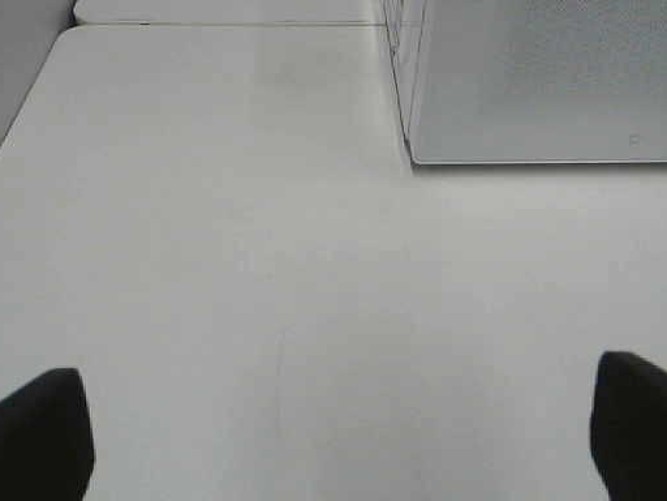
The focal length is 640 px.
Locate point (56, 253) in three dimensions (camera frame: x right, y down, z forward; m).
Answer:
(-0.203, 0.002, 0.475)

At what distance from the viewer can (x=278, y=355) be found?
1.378 feet

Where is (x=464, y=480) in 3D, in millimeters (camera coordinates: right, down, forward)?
(74, 129, 367)

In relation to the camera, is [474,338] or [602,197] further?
[602,197]

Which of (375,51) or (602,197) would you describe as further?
(375,51)

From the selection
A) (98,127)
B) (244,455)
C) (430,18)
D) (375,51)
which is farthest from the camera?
(375,51)

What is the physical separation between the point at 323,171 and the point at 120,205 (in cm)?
16.6

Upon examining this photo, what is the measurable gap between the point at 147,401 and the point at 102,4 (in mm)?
503

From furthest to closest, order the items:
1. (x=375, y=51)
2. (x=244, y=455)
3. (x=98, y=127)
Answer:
(x=375, y=51), (x=98, y=127), (x=244, y=455)

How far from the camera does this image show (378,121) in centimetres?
58.5

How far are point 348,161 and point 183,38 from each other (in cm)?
25.7

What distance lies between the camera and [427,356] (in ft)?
1.38

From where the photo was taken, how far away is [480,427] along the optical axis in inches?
15.31

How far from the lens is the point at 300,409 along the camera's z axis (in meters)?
0.40

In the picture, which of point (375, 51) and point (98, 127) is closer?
point (98, 127)

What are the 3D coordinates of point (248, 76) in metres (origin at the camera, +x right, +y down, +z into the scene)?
(-0.084, -0.172, 0.630)

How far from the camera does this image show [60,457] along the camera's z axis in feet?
0.36

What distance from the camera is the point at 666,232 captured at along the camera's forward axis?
1.630 ft

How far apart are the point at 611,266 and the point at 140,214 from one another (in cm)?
35.8

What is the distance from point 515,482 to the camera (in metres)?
0.37

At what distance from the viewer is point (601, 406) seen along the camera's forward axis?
118 mm

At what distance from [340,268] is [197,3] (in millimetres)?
416

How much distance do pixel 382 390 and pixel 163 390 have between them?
0.14 meters
